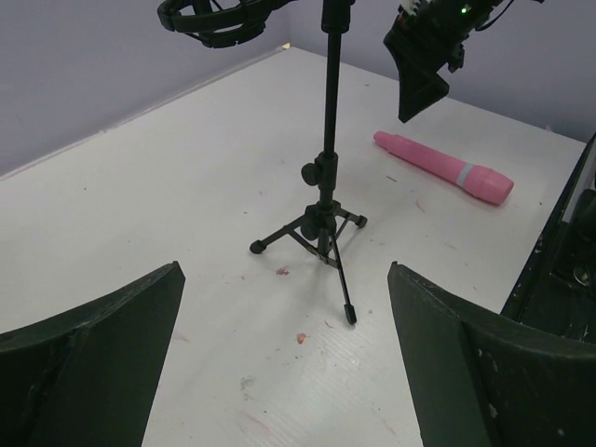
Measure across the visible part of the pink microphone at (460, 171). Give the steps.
True size: about 23.1 cm
Opposite edges: (379, 131), (507, 195)
Apparent size = sqrt((507 - 379)^2 + (195 - 131)^2) = 143 px
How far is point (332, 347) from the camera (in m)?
0.391
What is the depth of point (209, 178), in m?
0.586
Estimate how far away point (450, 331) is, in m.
0.091
